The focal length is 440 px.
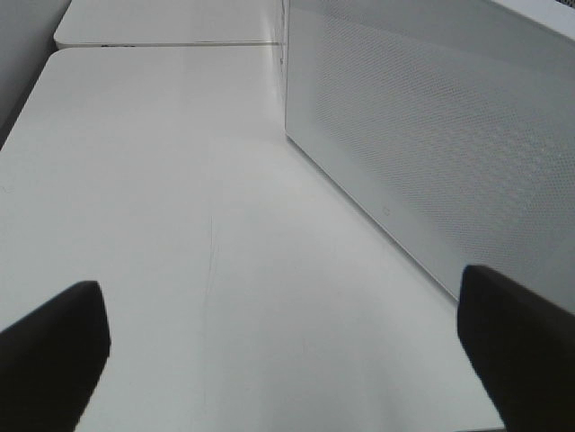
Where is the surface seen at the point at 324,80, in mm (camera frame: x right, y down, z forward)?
(38, -112, 430)

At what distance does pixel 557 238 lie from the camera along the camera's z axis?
0.284m

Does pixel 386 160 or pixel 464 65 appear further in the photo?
pixel 386 160

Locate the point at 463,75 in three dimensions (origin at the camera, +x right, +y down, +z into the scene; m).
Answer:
(0.117, -0.080, 0.295)

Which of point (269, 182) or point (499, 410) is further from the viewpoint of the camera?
point (269, 182)

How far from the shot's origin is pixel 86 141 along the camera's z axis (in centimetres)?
55.1

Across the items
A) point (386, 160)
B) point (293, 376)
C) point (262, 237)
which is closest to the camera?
point (293, 376)

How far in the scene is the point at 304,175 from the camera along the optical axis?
0.515 m

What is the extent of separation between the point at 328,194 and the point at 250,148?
0.120m

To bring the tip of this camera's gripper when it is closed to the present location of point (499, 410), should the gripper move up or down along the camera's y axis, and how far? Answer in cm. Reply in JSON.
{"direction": "down", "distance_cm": 1.9}

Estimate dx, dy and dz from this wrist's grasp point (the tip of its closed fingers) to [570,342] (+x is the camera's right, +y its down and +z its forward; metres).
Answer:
(0.051, -0.005, -0.040)

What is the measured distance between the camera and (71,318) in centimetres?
10.2

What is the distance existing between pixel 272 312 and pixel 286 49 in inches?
10.58

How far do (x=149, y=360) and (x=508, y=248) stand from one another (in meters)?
0.293

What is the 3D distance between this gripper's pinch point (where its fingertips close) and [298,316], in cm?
28.4

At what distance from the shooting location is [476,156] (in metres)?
0.313

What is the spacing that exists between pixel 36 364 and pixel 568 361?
0.101m

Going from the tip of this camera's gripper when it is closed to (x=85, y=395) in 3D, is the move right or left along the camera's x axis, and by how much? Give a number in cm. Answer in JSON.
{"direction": "left", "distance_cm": 4.8}

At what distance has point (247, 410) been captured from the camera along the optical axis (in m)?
0.342

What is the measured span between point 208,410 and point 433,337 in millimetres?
195

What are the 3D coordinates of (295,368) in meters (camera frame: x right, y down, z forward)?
(0.008, 0.140, 0.364)

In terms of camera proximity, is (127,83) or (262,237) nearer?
(262,237)

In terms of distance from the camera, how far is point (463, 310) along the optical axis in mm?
120

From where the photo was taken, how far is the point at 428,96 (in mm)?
328

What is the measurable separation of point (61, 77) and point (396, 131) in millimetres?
508

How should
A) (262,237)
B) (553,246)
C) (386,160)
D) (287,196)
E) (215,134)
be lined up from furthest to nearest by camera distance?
1. (215,134)
2. (287,196)
3. (262,237)
4. (386,160)
5. (553,246)

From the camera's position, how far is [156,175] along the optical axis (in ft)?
1.681
